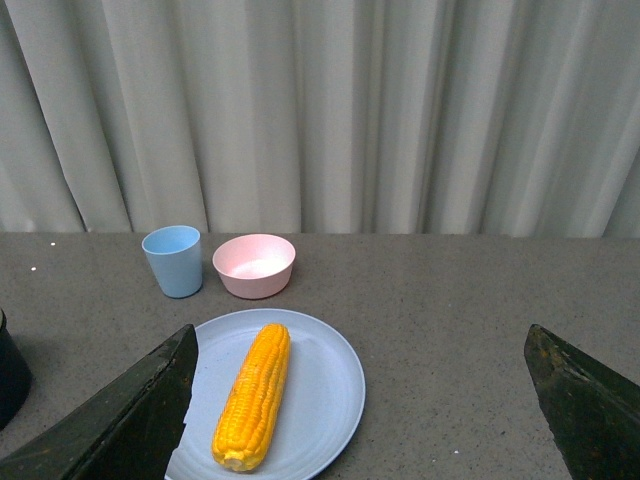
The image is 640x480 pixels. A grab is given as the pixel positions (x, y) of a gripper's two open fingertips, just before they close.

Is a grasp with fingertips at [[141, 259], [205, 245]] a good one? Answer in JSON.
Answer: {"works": true}

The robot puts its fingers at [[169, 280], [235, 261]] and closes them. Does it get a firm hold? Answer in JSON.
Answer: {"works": false, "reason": "slips"}

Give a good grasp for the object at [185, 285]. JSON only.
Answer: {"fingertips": [[141, 264], [207, 250]]}

